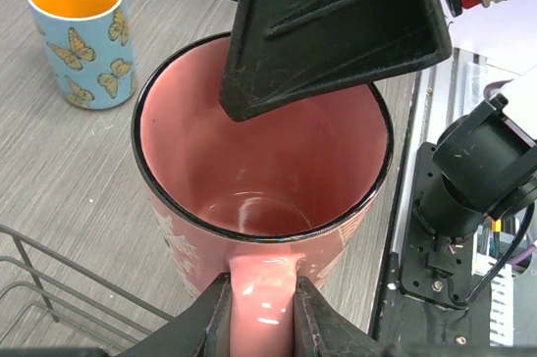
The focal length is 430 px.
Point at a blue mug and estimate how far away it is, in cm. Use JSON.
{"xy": [81, 20], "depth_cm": 37.1}
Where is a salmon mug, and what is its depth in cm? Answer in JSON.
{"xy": [263, 183], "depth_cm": 20.4}
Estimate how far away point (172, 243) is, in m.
0.150
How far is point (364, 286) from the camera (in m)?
0.409
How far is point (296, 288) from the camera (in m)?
0.122
